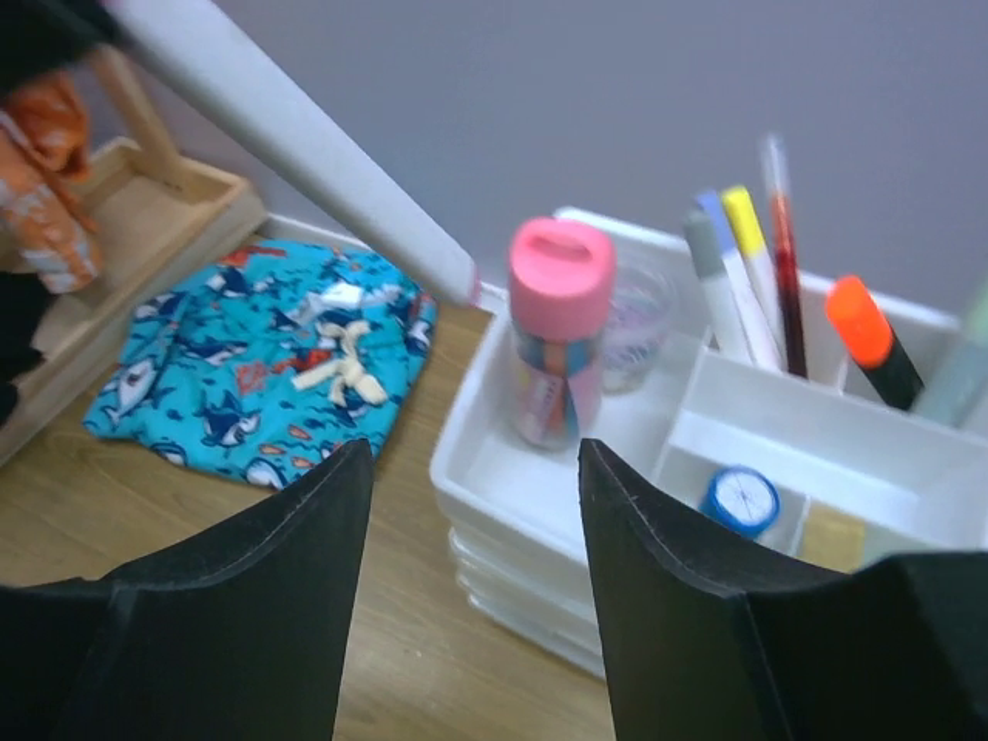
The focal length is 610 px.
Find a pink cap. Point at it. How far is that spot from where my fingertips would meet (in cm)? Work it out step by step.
Where the fingertips would meet: at (473, 454), depth ≈ 14.9 cm
Pink cap: at (561, 261), depth ≈ 22.7 cm
Ahead = object depth − fingertip depth = 22.7 − 14.9 = 7.8 cm
Right of the fingertips ≈ 3.0 cm
Down from the fingertips ≈ -6.2 cm
Straight-line distance = √(ahead² + right² + down²) = √(7.8² + 3.0² + (-6.2)²) = 10.4 cm
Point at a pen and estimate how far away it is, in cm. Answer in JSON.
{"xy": [774, 158], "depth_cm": 29.3}
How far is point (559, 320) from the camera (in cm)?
23.6
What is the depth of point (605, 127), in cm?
46.9
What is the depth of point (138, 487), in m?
0.55
